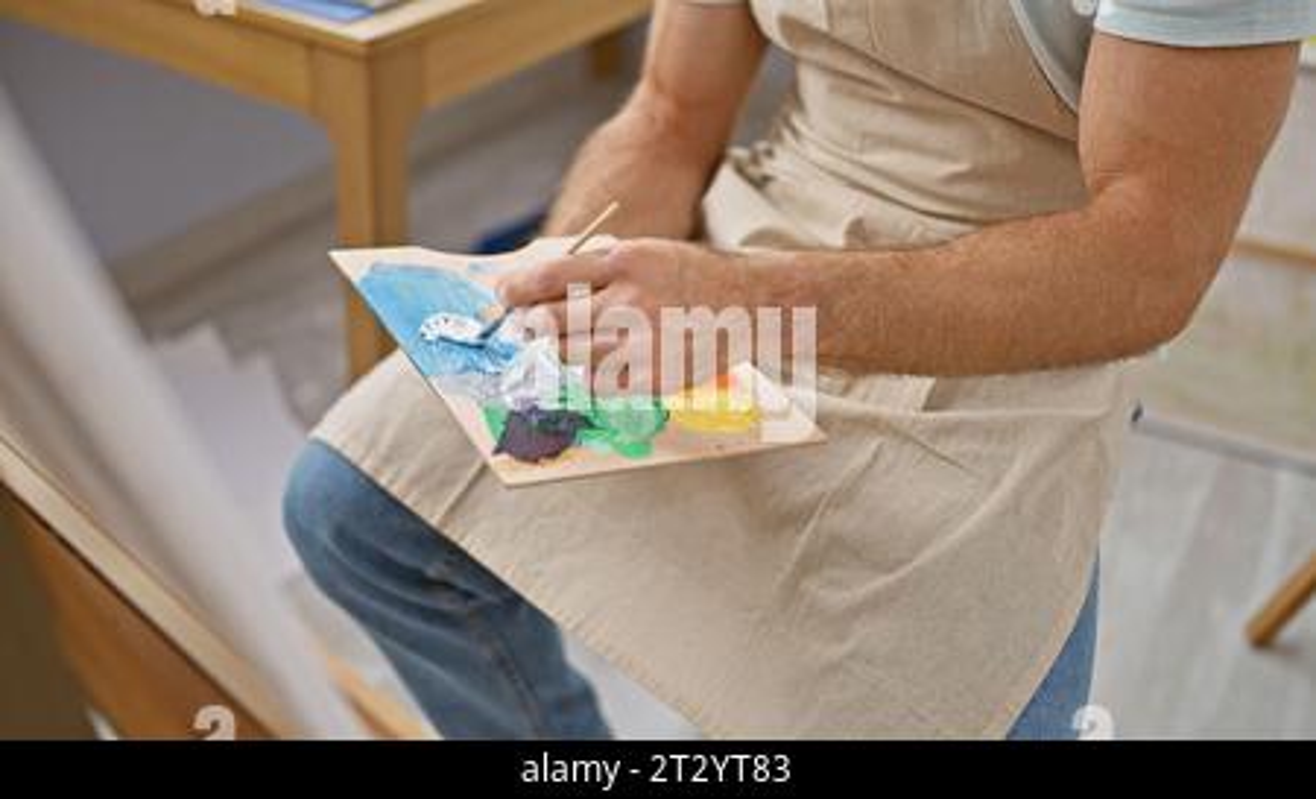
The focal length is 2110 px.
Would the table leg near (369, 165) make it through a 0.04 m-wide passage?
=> No
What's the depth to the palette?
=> About 1.28 m.
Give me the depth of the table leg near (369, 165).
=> 1.48 m from the camera.
